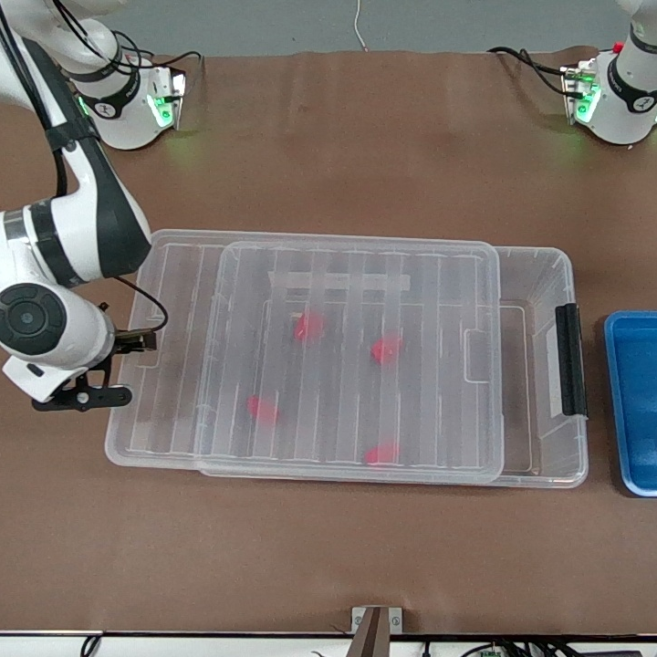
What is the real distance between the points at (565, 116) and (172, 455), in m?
1.080
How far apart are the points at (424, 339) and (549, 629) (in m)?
0.516
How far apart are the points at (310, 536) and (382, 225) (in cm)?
62.4
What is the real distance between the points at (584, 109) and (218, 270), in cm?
86.6
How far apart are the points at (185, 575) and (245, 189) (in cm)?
76.7
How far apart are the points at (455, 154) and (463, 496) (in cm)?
72.4
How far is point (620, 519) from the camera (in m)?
1.014
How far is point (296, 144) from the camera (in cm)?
129.0
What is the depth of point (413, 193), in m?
1.244
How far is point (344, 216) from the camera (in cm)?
123.8
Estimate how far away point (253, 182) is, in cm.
127.6
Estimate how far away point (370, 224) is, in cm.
123.7
